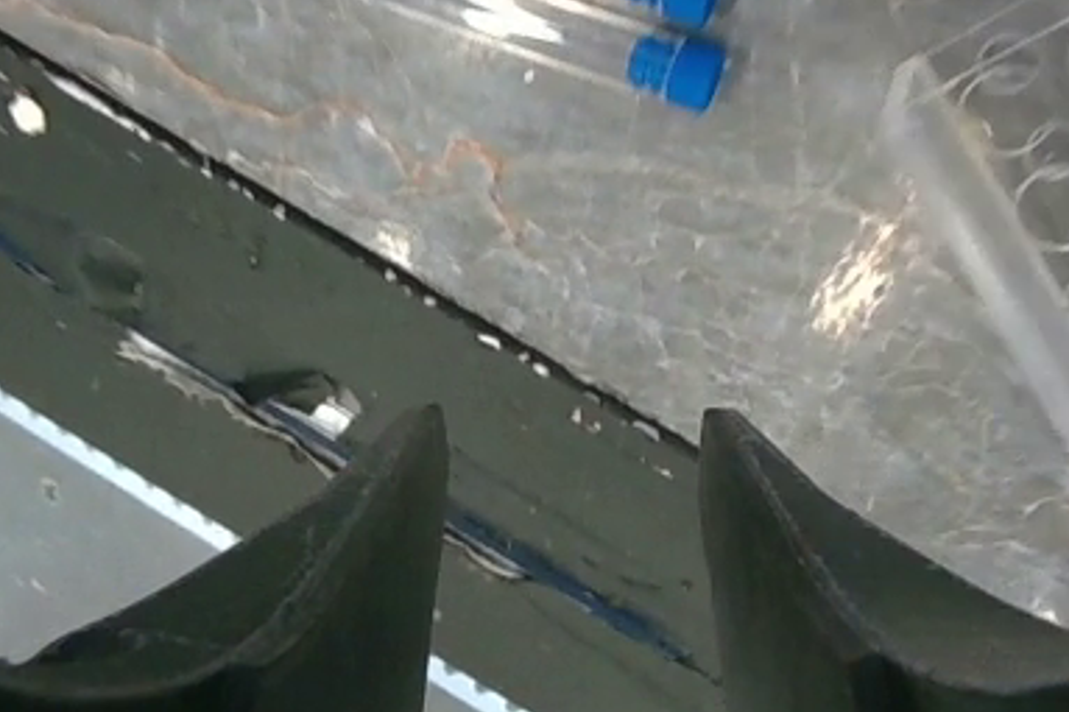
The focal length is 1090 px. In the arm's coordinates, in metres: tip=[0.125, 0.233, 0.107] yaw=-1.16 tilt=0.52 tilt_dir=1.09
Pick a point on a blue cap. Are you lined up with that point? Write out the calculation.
Blue cap: pixel (676, 65)
Spot straight below the gripper: (729, 181)
Error right in the image ≈ -0.009 m
Error up in the image ≈ 0.027 m
Image right, in the arm's axes = (cos(yaw), sin(yaw)) = (cos(-1.16), sin(-1.16)) = (0.399, -0.917)
Image up, in the arm's axes = (-sin(yaw), cos(yaw)) = (0.917, 0.399)
Move = error right · image right + error up · image up = -0.009 · (0.399, -0.917) + 0.027 · (0.917, 0.399) = (0.021, 0.019) m
New position = tip + move = (0.125, 0.233) + (0.021, 0.019) = (0.146, 0.252) m
Distance to move = √(0.021² + 0.019²) = 0.028 m
Lined up (within 0.02 m)? 0.028 ≥ 0.02, so no
